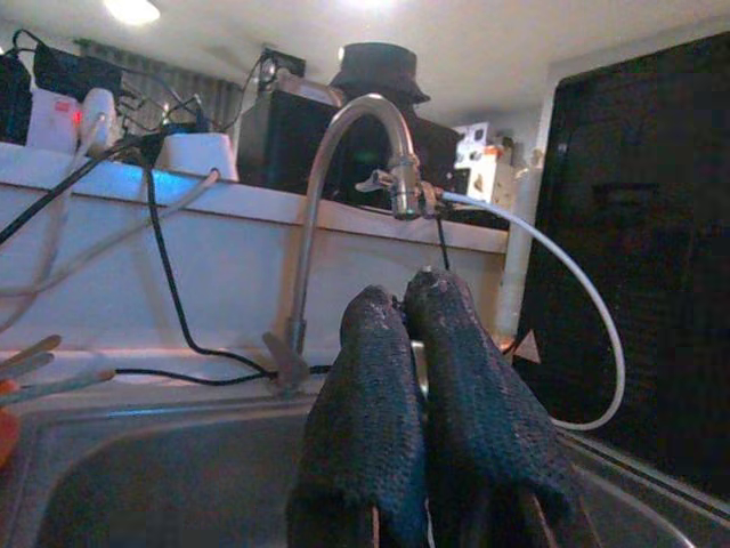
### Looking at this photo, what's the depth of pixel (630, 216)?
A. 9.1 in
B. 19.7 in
B. 19.7 in

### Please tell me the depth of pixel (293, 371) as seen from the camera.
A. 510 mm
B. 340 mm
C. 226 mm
A. 510 mm

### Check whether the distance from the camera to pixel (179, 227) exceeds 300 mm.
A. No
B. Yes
B. Yes

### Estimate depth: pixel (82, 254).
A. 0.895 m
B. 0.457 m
B. 0.457 m

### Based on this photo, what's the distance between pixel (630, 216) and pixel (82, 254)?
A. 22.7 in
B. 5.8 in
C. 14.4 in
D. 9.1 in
A. 22.7 in

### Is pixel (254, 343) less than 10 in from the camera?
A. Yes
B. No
B. No

